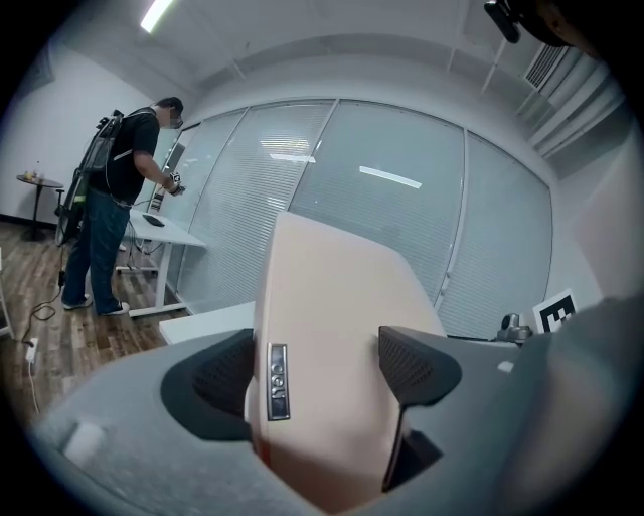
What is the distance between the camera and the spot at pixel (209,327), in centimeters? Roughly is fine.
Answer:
About 34 cm
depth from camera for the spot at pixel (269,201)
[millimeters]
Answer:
About 1072 mm
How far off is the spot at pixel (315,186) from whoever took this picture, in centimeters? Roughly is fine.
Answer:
About 99 cm
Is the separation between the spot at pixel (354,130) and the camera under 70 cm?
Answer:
No
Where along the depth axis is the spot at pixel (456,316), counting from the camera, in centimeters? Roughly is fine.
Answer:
About 71 cm
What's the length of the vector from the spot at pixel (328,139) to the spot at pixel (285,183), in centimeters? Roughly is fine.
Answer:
About 49 cm
